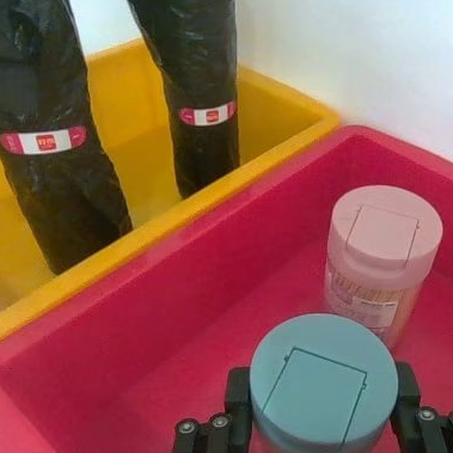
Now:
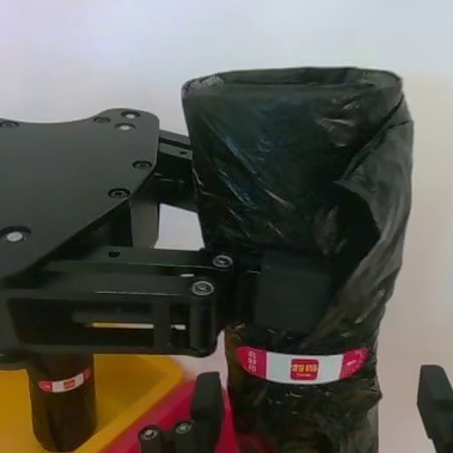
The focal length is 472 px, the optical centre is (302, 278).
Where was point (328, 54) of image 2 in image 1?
out of view
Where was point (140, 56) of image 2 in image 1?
out of view
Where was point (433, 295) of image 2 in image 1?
out of view
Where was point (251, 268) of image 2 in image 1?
moved
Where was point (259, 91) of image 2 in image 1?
moved
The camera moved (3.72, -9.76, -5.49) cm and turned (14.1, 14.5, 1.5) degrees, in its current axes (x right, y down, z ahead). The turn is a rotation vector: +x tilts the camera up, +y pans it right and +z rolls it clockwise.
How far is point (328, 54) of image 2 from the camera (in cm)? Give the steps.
In image 1: out of view, so can't triangulate
Estimated depth ~ 21.5 cm
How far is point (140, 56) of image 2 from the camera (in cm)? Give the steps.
In image 1: out of view, so can't triangulate
Estimated depth ~ 26.8 cm
